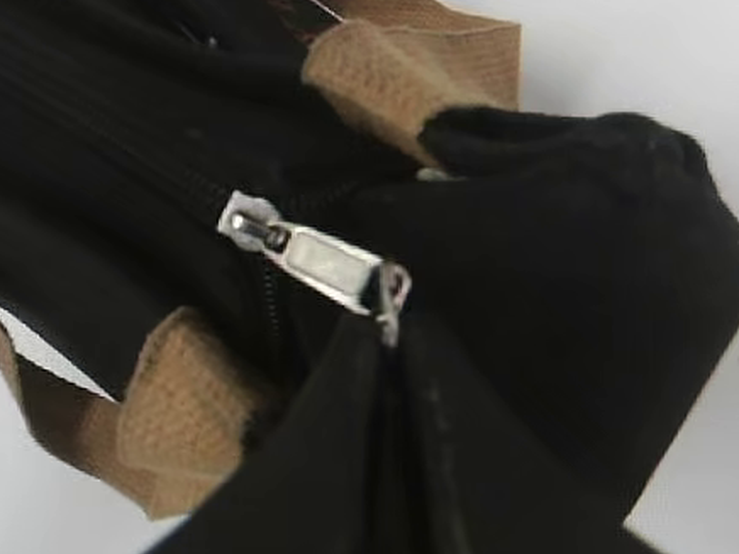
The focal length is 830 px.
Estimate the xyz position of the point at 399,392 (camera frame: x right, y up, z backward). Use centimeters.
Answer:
(0.4, -1.5, -11.0)

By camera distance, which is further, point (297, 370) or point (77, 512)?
point (77, 512)

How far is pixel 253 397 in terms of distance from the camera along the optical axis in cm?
14.5

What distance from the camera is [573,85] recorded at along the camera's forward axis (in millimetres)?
314

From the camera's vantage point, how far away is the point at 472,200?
141 millimetres

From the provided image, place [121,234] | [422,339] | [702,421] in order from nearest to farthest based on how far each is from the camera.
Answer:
[422,339] → [121,234] → [702,421]

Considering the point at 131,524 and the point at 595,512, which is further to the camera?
the point at 131,524

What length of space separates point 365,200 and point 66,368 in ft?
0.84

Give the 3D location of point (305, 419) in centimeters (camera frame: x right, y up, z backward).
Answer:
(-0.7, -1.5, -9.0)

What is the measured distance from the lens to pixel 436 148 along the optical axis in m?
0.14

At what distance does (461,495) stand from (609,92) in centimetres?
26.2

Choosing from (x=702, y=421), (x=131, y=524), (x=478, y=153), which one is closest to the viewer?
(x=478, y=153)

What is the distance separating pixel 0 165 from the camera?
170mm

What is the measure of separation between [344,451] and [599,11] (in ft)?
0.91

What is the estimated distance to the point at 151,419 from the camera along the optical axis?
5.97 inches

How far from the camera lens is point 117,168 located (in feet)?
0.52

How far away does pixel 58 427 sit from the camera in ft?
0.94

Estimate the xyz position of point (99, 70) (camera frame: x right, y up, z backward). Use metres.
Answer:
(-0.053, 0.040, -0.162)

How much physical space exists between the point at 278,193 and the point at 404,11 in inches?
6.29

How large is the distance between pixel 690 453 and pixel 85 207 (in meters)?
0.21

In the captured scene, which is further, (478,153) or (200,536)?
(478,153)

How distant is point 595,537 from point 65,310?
0.13 meters

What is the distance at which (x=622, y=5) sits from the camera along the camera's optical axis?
12.31 inches
